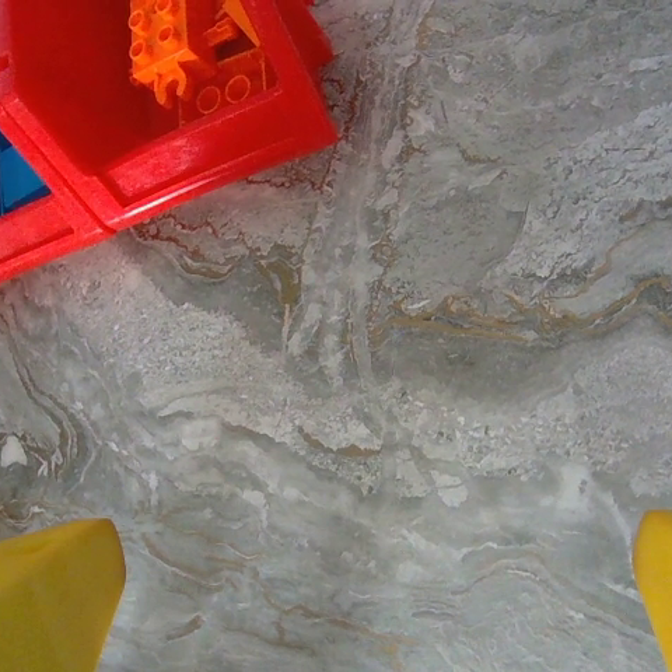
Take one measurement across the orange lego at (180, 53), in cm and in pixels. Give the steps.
Physical size: about 3.6 cm
Opposite edges: (129, 53), (212, 53)
Apparent size = 212 - 129 = 83 px
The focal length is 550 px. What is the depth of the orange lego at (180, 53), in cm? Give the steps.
Distance from the camera = focal length * physical size / apparent size = 550 * 3.6 / 83 = 23.9 cm
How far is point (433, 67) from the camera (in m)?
0.239
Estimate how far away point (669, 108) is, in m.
0.202
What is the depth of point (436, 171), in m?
0.233
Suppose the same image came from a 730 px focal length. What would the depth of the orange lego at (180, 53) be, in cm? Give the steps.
Distance from the camera = focal length * physical size / apparent size = 730 * 3.6 / 83 = 31.7 cm
